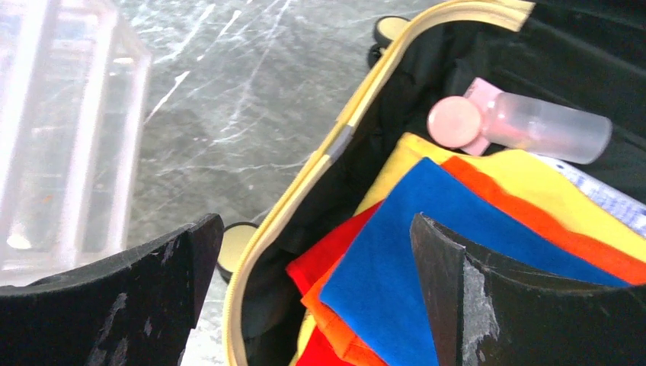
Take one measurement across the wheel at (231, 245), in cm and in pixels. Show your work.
True span ≈ 5.0 cm
Endpoints: (218, 271), (244, 222)
Span in pixels = √((244 − 218)² + (271 − 222)²) = 55 px
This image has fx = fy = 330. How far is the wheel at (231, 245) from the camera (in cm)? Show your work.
Distance from the camera = focal length × true span ÷ span in pixels = 330 × 5.0 ÷ 55 = 30.0 cm
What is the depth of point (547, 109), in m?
0.30
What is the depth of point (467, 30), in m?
0.33
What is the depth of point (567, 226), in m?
0.29
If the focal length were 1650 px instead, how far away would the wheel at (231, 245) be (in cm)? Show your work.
Distance from the camera = focal length × true span ÷ span in pixels = 1650 × 5.0 ÷ 55 = 150.0 cm
